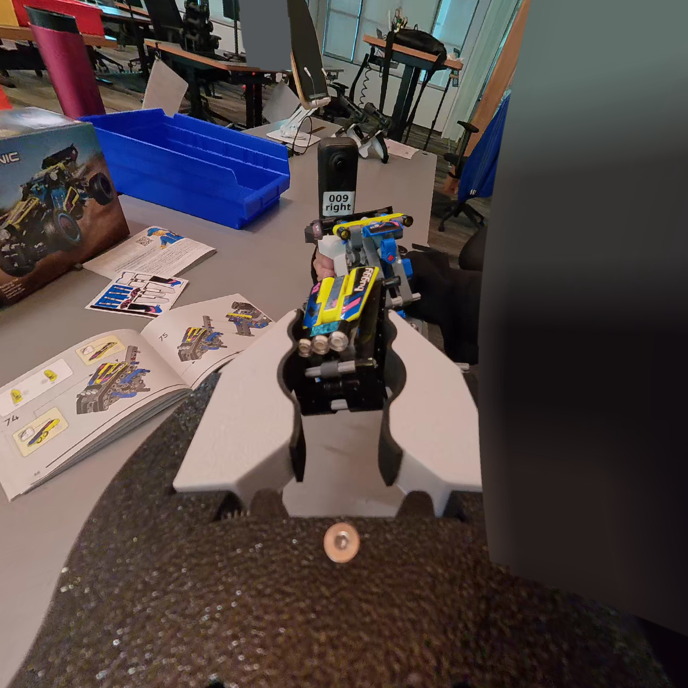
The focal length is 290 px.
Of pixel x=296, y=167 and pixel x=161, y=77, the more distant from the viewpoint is pixel x=161, y=77.
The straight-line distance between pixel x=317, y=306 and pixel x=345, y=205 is 10.9 in.
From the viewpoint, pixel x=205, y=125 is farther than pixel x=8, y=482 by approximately 15.4 in.
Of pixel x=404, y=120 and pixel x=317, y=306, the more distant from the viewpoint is pixel x=404, y=120.
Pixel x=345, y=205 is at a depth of 14.4 in.
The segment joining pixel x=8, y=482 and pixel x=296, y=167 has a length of 37.7 in.
